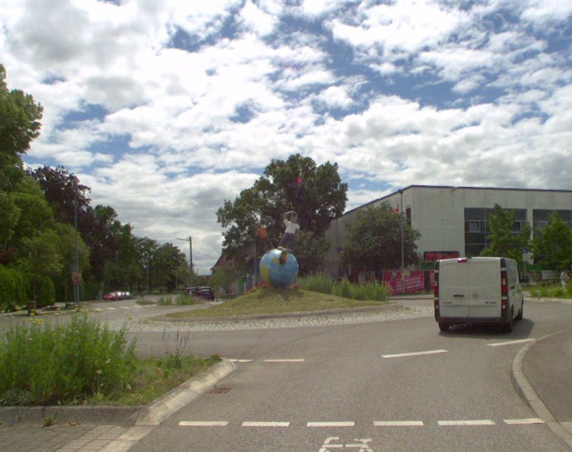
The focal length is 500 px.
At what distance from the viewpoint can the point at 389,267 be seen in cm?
4554

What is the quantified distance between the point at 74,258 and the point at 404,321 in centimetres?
3846

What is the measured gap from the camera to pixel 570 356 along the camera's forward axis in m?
7.80

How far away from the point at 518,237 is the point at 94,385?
42608 millimetres

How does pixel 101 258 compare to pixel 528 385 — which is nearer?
pixel 528 385

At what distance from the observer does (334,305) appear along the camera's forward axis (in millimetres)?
19749

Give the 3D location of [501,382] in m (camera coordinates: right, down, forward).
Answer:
(3.04, 2.16, 6.71)

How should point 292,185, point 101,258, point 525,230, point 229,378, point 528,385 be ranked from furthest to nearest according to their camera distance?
point 101,258, point 292,185, point 525,230, point 229,378, point 528,385

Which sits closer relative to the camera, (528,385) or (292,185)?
(528,385)

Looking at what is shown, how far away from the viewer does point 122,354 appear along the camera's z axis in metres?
7.13

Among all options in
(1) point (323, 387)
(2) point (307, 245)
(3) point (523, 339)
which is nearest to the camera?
(1) point (323, 387)

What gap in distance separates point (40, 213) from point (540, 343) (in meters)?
50.8

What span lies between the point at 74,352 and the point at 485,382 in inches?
222

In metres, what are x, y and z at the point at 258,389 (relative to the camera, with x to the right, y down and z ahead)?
(-0.37, 2.28, 6.87)

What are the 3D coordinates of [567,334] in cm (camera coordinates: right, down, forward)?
(614, 233, 1045)

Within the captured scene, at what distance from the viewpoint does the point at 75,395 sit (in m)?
6.24

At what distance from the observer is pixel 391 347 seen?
407 inches

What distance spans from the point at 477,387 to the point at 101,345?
17.0 feet

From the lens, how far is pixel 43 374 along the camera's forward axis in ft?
19.5

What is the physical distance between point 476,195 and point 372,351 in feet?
144

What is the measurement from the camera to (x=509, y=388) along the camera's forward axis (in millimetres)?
6351

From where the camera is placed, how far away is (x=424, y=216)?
159 feet

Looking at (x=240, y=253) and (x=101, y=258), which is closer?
(x=240, y=253)
